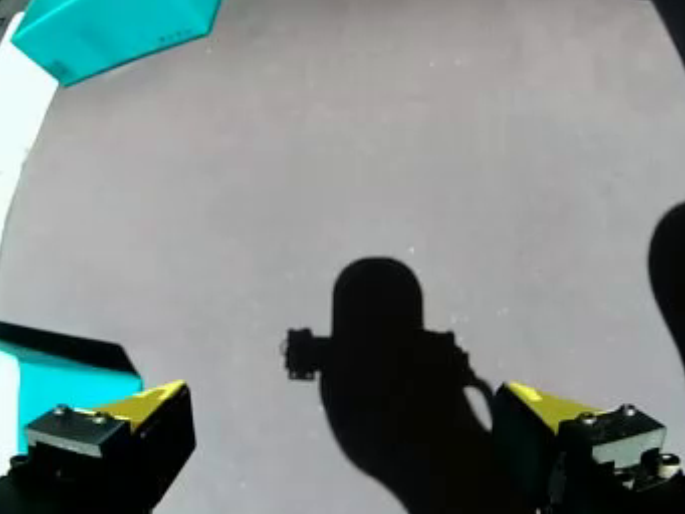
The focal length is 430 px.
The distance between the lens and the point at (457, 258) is 12 in.
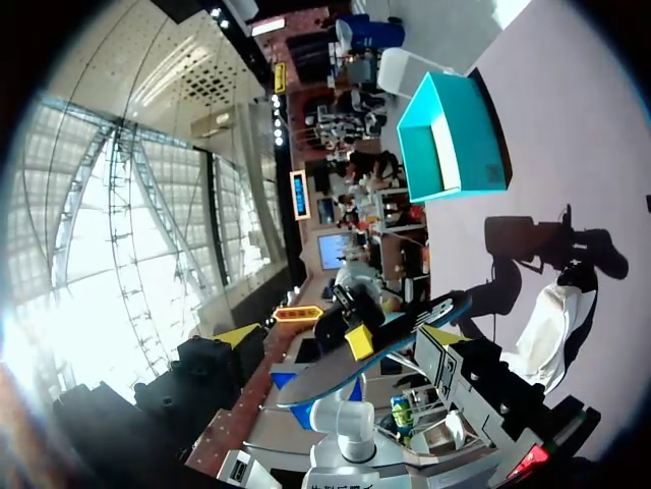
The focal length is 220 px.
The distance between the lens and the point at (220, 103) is 168 in.
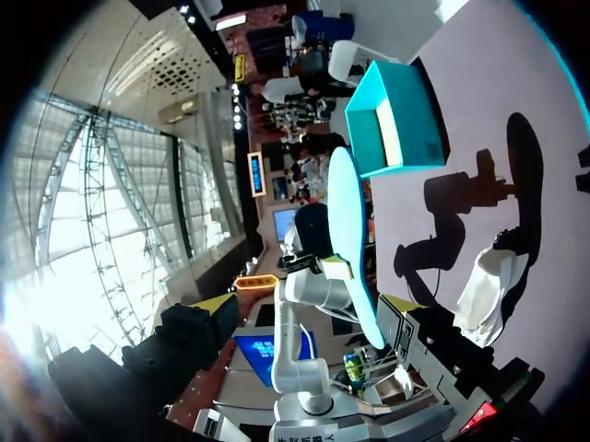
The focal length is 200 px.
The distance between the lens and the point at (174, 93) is 147 in.
